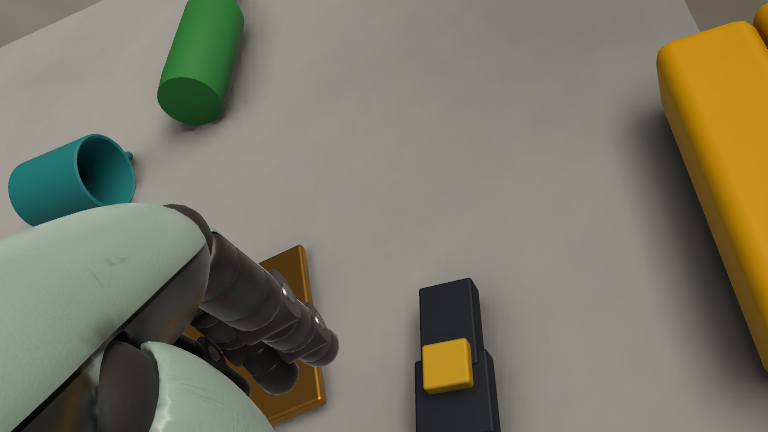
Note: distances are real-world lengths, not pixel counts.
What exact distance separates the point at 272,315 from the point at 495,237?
30.1cm

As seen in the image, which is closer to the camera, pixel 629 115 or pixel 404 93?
pixel 629 115

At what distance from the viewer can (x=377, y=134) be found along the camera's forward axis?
1.868ft

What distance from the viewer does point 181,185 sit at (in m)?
0.65

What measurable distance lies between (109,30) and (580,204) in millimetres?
816

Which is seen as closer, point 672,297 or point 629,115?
point 672,297

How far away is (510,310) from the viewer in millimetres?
412

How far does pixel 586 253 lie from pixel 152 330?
0.36m

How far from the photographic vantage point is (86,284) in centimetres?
8.6

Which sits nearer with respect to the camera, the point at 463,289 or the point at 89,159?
the point at 463,289

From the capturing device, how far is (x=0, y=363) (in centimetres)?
6.6

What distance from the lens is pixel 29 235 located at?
0.311 feet

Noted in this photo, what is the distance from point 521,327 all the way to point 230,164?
355 mm

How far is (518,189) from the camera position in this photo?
46.7cm

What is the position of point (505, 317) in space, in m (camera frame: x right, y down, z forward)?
(0.078, 0.065, 0.410)

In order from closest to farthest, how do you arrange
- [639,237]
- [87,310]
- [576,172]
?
[87,310] < [639,237] < [576,172]

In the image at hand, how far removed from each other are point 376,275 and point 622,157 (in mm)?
193

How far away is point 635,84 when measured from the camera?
0.48 m

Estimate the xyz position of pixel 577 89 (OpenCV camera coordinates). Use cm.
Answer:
(15.1, -9.9, 50.1)

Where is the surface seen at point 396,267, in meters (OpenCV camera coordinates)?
(0.009, 0.038, 0.472)

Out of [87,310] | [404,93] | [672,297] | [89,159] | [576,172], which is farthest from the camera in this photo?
[89,159]

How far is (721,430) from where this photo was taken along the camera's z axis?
1.059ft

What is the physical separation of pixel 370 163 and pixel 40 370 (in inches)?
19.11
